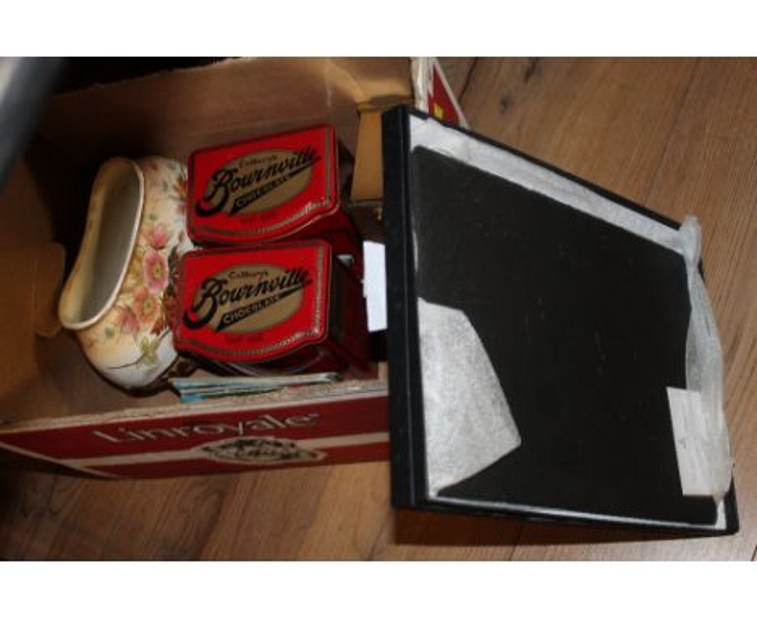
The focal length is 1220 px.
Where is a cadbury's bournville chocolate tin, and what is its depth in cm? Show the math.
Position in the image: (272, 309)
Opposite edges: (180, 296), (366, 324)
Apparent span = sqrt((366 - 180)**2 + (324 - 296)**2) = 188 px
True span ~ 14.7 cm
Depth = focal length * true span / apparent span = 1220 * 14.7 / 188 = 95.4 cm
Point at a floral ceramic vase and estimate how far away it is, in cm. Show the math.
Position in the image: (130, 272)
Opposite edges: (118, 385), (139, 159)
Apparent span = sqrt((139 - 118)**2 + (385 - 159)**2) = 227 px
True span ~ 19.3 cm
Depth = focal length * true span / apparent span = 1220 * 19.3 / 227 = 103.7 cm
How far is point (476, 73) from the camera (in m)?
1.171
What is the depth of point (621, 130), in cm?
111.5
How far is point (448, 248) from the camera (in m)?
0.795
